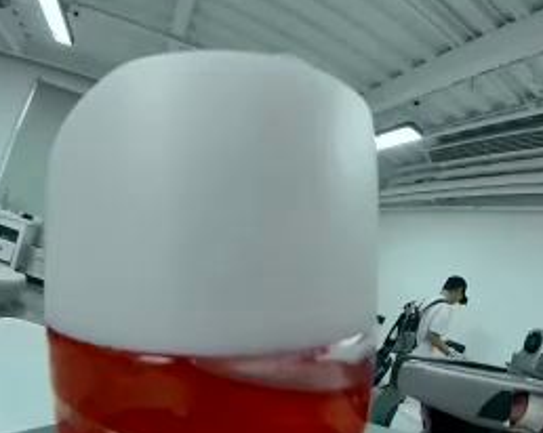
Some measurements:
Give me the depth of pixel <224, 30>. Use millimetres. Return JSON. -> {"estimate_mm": 2430}
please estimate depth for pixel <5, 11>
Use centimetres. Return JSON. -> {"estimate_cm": 218.7}
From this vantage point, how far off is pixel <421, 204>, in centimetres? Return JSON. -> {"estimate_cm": 386.8}
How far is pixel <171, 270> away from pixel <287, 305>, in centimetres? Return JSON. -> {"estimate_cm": 2.5}
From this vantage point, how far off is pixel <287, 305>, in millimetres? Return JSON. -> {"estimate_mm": 64}
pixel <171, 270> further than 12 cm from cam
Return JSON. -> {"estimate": false}
